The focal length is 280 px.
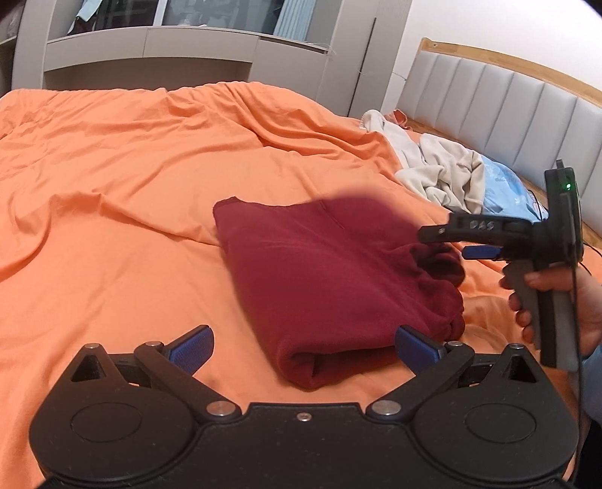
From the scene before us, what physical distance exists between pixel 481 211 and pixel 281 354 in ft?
2.18

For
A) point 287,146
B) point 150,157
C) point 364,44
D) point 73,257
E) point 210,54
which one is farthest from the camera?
point 364,44

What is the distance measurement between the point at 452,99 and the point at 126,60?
6.156 feet

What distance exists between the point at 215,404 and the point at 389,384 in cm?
17.2

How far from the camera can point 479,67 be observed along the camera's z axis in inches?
35.05

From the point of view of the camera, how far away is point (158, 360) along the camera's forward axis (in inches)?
3.19

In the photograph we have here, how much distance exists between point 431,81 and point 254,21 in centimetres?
176.1

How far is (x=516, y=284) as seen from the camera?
0.23 meters

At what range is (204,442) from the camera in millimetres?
47

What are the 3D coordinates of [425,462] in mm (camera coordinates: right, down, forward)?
(23, 40, 41)

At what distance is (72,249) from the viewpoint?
26.0 centimetres

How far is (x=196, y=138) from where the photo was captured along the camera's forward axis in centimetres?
63.5

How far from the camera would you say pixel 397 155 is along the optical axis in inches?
29.84

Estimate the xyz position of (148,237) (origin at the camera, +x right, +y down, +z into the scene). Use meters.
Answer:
(-0.196, -0.027, 0.310)

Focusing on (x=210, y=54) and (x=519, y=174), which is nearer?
(x=519, y=174)

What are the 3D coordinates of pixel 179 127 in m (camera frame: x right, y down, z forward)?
(-0.353, -0.369, 0.665)

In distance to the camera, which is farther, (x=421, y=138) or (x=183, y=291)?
(x=421, y=138)

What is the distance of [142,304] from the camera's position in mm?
234

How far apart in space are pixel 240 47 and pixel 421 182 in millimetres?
1427

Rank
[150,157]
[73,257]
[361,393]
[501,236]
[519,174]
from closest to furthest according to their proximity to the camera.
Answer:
1. [361,393]
2. [501,236]
3. [73,257]
4. [150,157]
5. [519,174]

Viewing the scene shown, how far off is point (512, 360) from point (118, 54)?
191.9 centimetres

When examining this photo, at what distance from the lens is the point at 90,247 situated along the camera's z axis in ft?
0.89

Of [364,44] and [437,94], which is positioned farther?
[364,44]
